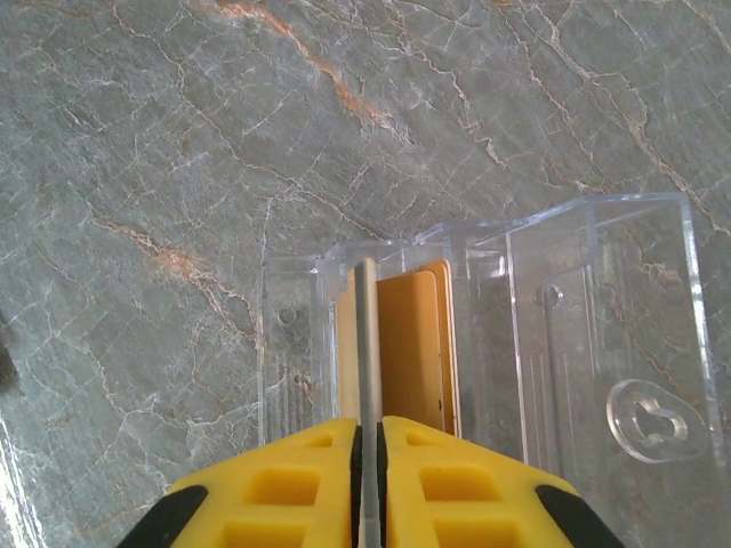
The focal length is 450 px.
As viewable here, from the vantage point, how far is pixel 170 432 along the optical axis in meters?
0.167

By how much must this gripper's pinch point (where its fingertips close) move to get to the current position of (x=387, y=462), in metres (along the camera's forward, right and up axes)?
(-0.019, 0.003, 0.003)

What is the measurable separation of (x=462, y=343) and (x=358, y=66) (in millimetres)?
128

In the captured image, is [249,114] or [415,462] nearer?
[415,462]

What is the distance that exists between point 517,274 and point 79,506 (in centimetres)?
19.1

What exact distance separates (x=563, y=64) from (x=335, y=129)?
11.3 cm

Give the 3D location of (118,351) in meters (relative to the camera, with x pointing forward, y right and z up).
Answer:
(0.168, -0.096, -0.031)

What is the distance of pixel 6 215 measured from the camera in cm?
17.0

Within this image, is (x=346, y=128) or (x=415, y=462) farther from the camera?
(x=346, y=128)

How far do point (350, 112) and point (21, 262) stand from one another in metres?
0.142

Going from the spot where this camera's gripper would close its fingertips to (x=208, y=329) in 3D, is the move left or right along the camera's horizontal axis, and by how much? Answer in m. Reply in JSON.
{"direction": "left", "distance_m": 0.063}

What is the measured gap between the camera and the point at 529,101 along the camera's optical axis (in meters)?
0.203

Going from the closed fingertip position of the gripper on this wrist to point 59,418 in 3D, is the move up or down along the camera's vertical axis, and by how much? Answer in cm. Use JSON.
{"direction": "down", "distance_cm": 1.9}

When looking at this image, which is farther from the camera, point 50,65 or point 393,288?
point 50,65

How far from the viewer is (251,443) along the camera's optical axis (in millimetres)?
170

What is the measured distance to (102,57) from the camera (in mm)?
183

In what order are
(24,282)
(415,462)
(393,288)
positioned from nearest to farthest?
(415,462) < (393,288) < (24,282)

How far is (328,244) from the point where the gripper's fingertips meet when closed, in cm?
10.2

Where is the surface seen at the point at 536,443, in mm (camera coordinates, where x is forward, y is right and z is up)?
(185, 69, -72)

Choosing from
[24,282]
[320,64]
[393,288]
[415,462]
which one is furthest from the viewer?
[320,64]

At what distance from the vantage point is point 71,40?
0.182m

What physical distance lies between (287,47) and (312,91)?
23 mm

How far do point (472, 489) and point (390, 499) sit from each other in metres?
0.016

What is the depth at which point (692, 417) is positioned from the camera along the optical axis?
0.192 meters

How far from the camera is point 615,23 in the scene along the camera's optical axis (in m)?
0.214

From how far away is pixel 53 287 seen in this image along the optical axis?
0.553 ft

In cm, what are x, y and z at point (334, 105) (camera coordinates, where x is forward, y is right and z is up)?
(19.2, -1.5, 7.1)
